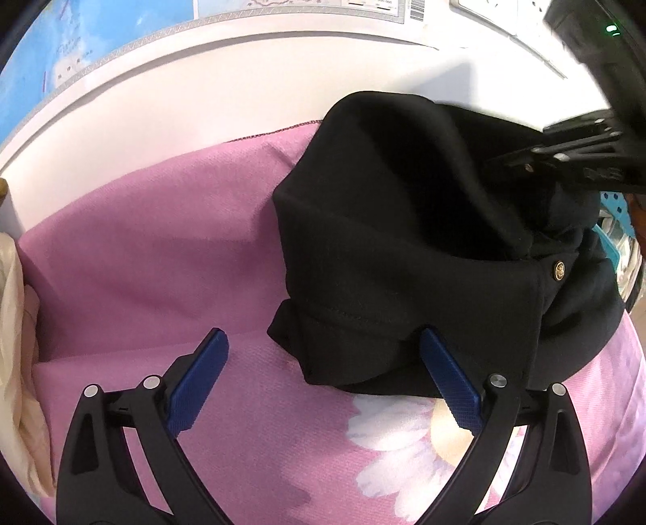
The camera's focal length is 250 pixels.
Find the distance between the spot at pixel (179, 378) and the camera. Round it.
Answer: 3 inches
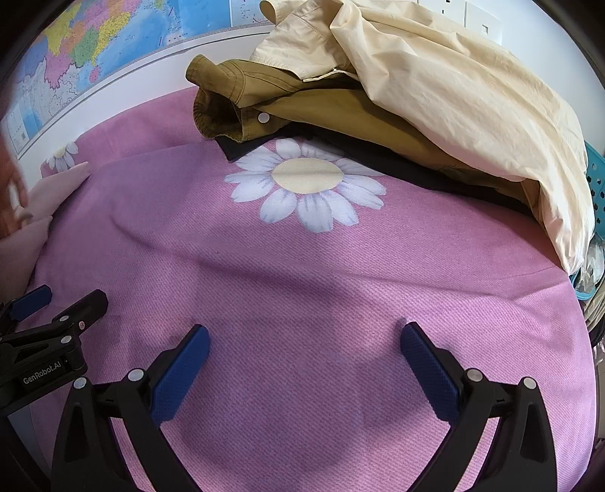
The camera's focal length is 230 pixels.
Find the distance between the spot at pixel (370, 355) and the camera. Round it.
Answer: 4 inches
